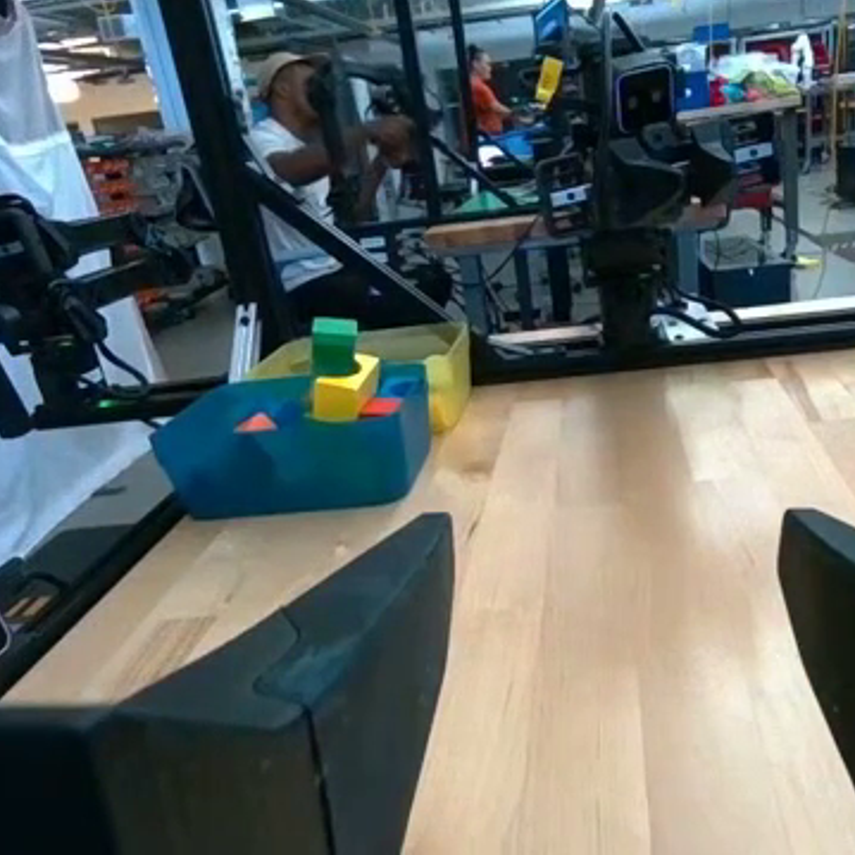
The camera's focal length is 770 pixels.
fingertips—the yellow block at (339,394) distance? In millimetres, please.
It measures 419 mm.

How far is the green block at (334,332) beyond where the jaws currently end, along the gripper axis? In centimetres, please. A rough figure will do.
That'd be 41 cm.

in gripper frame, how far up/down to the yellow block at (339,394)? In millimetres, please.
Go 100 mm down.

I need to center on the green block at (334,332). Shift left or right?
Going by the photo, left.

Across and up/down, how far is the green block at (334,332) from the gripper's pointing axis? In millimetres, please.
It's 143 mm left and 64 mm down in the gripper's frame.

